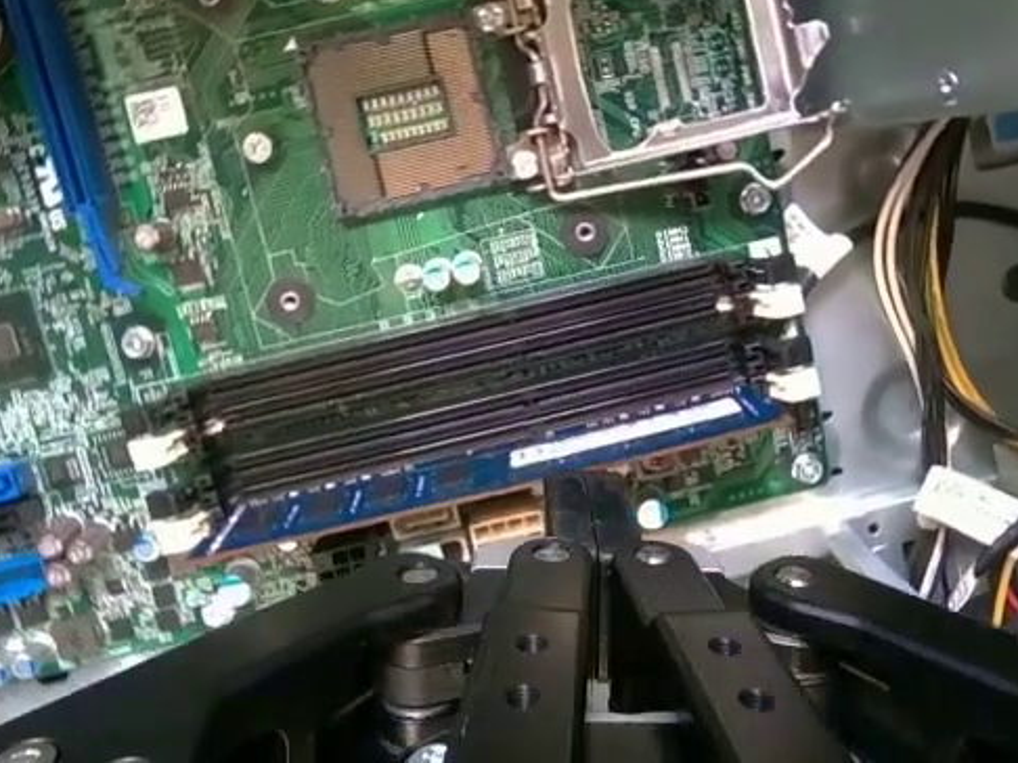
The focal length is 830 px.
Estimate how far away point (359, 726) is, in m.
0.10
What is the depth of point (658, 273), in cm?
20.3
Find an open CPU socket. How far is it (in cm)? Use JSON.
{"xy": [405, 112], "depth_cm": 19.9}
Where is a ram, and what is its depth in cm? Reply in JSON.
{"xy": [459, 474], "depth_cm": 18.8}
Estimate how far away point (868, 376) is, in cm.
22.4
